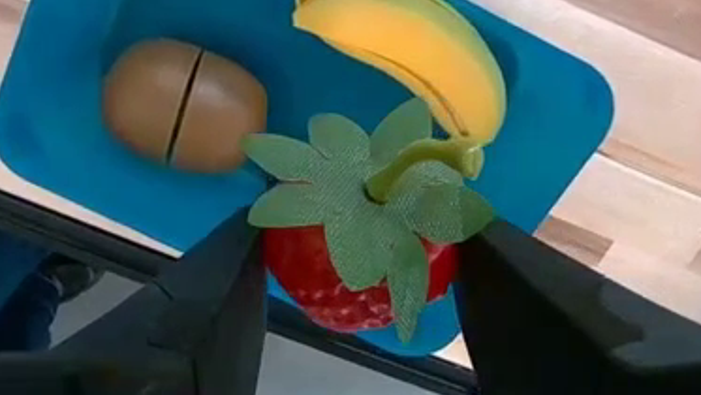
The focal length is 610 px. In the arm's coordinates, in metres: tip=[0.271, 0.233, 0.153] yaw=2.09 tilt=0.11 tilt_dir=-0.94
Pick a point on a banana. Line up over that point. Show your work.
Banana: pixel (365, 10)
Going straight down, the gripper lands at: (368, 227)
Offset right in the image ≈ -0.005 m
Offset up in the image ≈ 0.014 m
Image right, in the arm's axes = (cos(yaw), sin(yaw)) = (cos(2.09), sin(2.09)) = (-0.496, 0.868)
Image up, in the arm's axes = (-sin(yaw), cos(yaw)) = (-0.868, -0.496)
Move = offset right × image right + offset up × image up = -0.005 × (-0.496, 0.868) + 0.014 × (-0.868, -0.496) = (-0.010, -0.011) m
New position = tip + move = (0.271, 0.233) + (-0.010, -0.011) = (0.261, 0.222) m
Length of the move = √((-0.010)² + (-0.011)²) = 0.015 m
Already lined up (within 0.02 m)? 0.015 < 0.02, so yes
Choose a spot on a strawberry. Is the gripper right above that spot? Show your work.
Strawberry: pixel (348, 311)
Going straight down, the gripper lands at: (368, 227)
Offset right in the image ≈ -0.002 m
Offset up in the image ≈ -0.004 m
Image right, in the arm's axes = (cos(yaw), sin(yaw)) = (cos(2.09), sin(2.09)) = (-0.496, 0.868)
Image up, in the arm's axes = (-sin(yaw), cos(yaw)) = (-0.868, -0.496)
Move = offset right × image right + offset up × image up = -0.002 × (-0.496, 0.868) + (-0.004) × (-0.868, -0.496) = (0.004, 0.000) m
New position = tip + move = (0.271, 0.233) + (0.004, 0.000) = (0.275, 0.233) m
Length of the move = √(0.004² + 0.000²) = 0.004 m
Lined up (within 0.02 m)? 0.004 < 0.02, so yes
